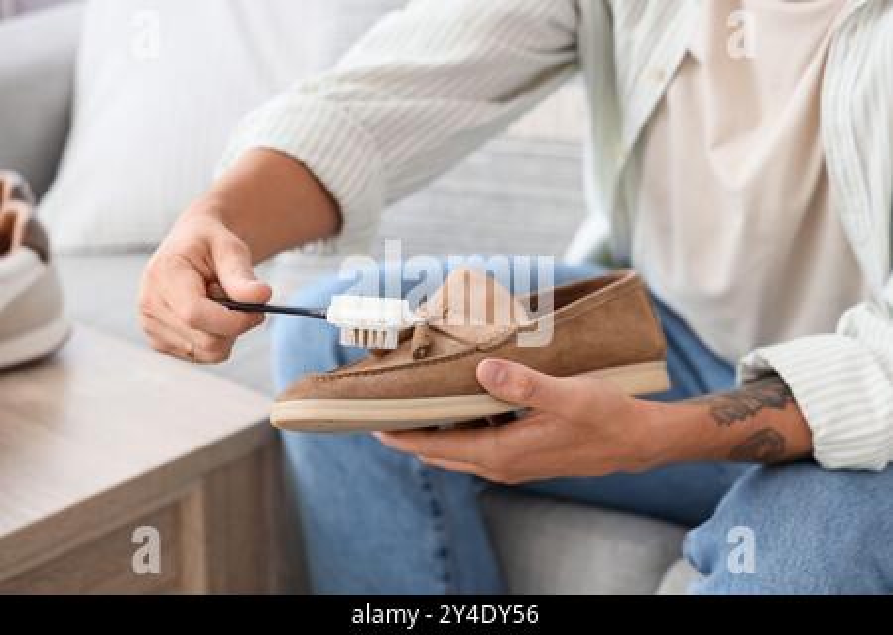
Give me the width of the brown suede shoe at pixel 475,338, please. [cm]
10.7cm.
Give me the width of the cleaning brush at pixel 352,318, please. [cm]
3.5cm.
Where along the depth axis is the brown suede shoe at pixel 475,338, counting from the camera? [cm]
137.0cm.
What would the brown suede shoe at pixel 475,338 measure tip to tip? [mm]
284mm.
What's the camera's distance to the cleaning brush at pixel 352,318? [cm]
131.4cm.
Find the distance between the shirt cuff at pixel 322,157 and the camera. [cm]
153.9cm.
